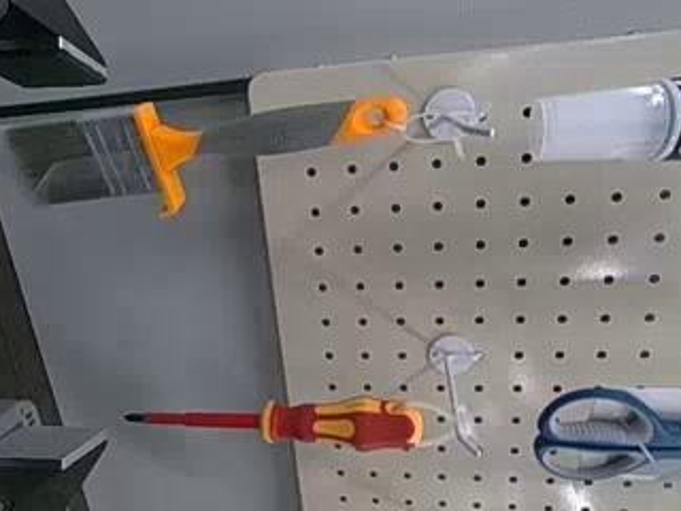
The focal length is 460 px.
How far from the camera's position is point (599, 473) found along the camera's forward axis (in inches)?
10.94

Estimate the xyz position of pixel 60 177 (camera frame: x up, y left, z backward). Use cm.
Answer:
(4.5, 16.1, -26.3)

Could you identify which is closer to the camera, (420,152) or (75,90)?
(420,152)

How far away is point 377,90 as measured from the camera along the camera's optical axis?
11.98 inches

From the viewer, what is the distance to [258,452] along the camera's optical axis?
444 mm

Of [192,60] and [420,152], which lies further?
[192,60]

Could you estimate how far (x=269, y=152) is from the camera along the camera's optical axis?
9.83 inches

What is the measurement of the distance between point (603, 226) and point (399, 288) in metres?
0.14

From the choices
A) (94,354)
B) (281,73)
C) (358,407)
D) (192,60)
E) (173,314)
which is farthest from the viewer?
(94,354)

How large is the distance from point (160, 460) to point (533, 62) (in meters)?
0.48

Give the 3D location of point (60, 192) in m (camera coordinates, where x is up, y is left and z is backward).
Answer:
(0.037, 0.164, -0.267)

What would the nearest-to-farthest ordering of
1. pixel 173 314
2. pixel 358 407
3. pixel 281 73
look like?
pixel 358 407 → pixel 281 73 → pixel 173 314

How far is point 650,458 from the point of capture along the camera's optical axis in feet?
0.85

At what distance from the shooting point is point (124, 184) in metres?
0.27

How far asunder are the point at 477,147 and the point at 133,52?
0.859 ft

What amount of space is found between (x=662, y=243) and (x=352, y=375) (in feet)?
0.78

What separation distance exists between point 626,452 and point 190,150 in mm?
297

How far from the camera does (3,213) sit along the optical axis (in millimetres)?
404

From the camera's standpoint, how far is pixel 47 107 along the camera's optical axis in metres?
0.35

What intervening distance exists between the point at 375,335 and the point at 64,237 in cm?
28.5

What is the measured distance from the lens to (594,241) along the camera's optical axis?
314 mm

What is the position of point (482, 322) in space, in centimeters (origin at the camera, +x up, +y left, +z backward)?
(-5.0, -10.4, -34.2)

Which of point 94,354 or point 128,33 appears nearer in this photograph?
point 128,33
